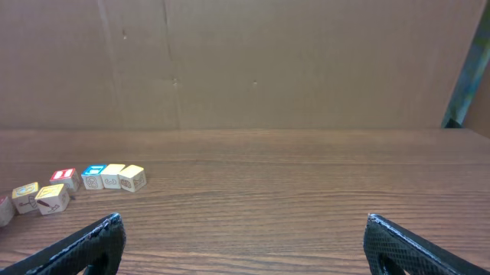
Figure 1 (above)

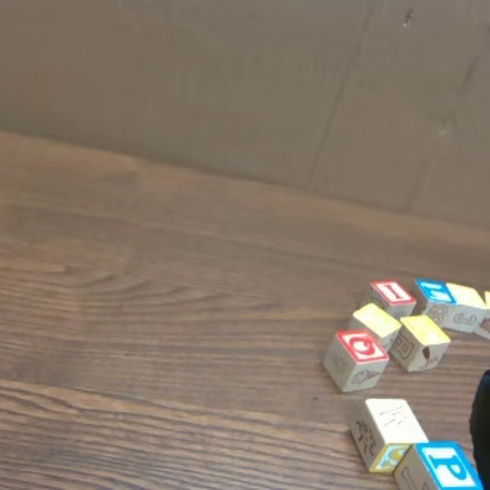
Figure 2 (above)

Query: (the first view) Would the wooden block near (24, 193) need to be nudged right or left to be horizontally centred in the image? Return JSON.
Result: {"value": "right"}
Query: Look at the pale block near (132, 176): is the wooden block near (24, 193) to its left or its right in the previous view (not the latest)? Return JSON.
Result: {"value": "left"}
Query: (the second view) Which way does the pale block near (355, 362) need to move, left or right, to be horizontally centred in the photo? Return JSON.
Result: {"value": "left"}
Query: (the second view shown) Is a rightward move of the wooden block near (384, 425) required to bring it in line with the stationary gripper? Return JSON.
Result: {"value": false}
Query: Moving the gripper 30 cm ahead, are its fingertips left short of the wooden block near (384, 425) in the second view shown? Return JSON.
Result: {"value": false}
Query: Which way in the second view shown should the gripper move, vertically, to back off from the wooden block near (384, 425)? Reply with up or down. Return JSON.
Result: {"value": "up"}
